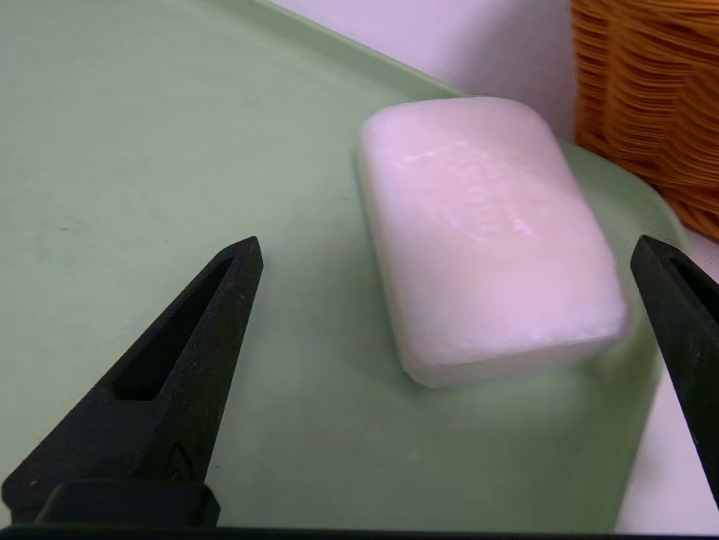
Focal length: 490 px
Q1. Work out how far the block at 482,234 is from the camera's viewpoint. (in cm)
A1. 12.3 centimetres

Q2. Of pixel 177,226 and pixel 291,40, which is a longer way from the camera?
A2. pixel 291,40

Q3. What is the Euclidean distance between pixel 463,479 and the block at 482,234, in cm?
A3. 6.2 centimetres

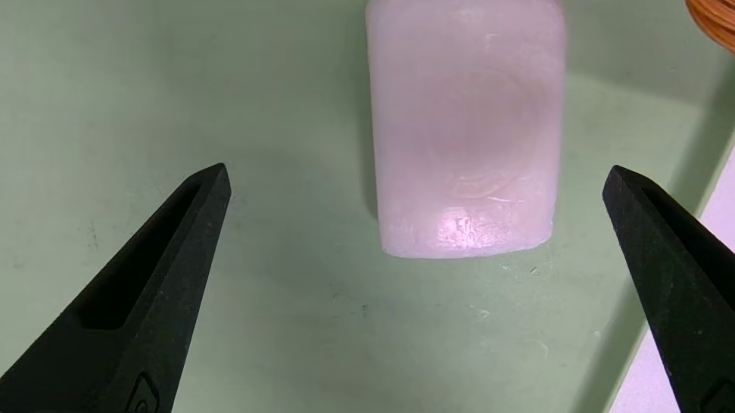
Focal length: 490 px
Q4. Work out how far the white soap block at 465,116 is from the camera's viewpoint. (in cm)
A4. 15.0 centimetres

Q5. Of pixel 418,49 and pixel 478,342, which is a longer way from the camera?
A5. pixel 478,342

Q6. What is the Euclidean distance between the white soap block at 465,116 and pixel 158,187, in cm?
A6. 11.7 centimetres

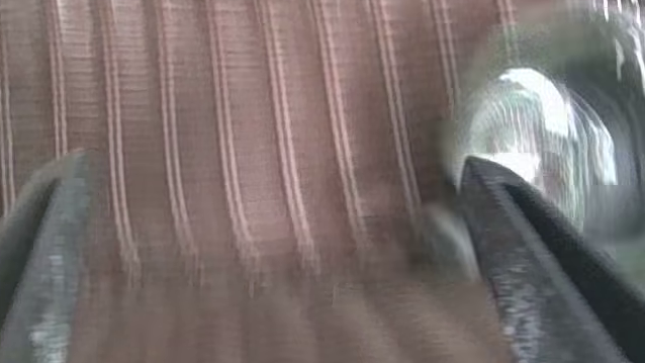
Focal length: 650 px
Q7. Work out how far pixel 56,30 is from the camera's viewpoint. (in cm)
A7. 23.9 centimetres

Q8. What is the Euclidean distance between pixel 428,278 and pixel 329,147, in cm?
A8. 5.9 centimetres

